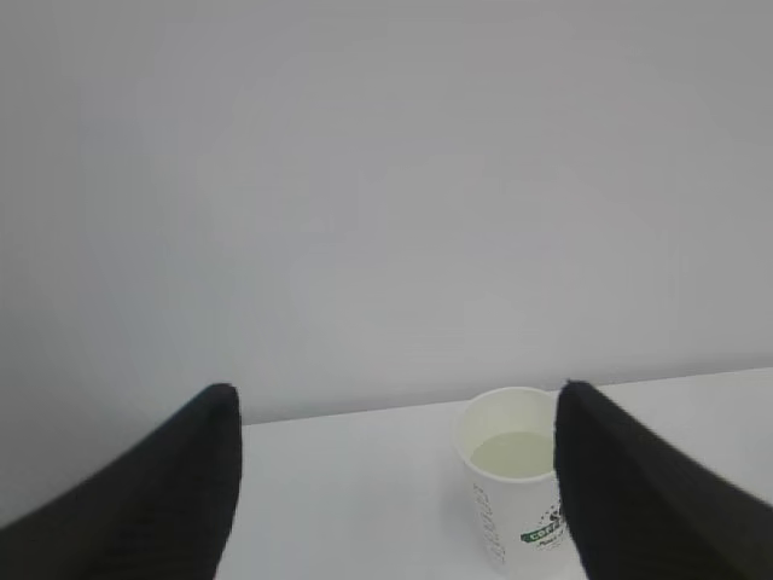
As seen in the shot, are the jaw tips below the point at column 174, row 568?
No.
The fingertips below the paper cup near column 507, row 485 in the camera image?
No.
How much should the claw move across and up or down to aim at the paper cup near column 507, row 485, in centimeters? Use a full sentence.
Centering the claw on the paper cup near column 507, row 485 means moving it 7.0cm to the right and 17.8cm down.
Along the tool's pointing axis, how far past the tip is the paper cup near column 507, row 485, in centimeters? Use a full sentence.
The forward offset of the paper cup near column 507, row 485 from the gripper's fingertips along the gripper's pointing direction is 19.0cm.
